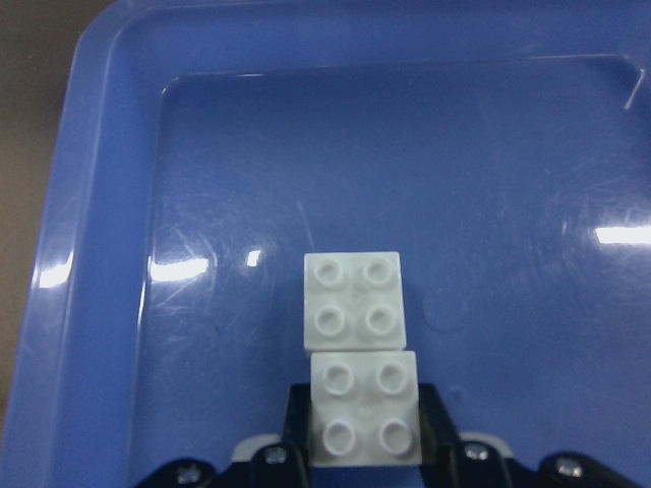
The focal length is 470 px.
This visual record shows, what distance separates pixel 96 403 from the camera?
14.6cm

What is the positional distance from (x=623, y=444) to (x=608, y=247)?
0.230ft

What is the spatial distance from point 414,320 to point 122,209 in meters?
0.114

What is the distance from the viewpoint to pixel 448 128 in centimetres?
20.1

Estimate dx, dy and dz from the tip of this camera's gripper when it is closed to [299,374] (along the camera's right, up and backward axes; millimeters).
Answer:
(-21, 13, -2)

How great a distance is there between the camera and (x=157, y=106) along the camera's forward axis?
20.4cm

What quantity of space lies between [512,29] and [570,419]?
160 millimetres

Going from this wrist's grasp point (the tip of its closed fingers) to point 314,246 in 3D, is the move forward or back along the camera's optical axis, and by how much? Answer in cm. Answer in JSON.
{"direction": "forward", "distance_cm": 2.0}

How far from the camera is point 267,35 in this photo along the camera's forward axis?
20.1cm

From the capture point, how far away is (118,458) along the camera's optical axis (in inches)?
5.89

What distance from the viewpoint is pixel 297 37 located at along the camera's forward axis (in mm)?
203

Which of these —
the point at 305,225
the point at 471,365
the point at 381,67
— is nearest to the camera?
the point at 471,365

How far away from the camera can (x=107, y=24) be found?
0.186m

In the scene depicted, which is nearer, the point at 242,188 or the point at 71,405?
the point at 71,405

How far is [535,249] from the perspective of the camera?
0.179 metres

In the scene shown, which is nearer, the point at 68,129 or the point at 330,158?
the point at 68,129

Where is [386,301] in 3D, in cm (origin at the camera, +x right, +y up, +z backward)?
(1.8, -1.8, -14.8)

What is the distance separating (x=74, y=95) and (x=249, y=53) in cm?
7.4

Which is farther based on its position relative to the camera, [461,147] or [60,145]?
[461,147]

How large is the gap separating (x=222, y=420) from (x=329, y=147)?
0.113m

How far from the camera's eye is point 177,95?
209mm

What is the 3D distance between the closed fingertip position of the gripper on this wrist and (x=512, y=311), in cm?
6.5

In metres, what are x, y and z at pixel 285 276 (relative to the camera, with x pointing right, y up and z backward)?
(-0.016, -0.012, -0.176)

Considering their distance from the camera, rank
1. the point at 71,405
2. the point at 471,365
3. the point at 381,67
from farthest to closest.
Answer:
1. the point at 381,67
2. the point at 471,365
3. the point at 71,405

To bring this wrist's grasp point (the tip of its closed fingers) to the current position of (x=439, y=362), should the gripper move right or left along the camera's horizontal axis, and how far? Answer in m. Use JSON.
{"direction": "right", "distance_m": 0.027}

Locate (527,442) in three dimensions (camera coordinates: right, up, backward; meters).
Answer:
(0.065, -0.065, -0.153)

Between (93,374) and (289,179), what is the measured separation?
0.099m
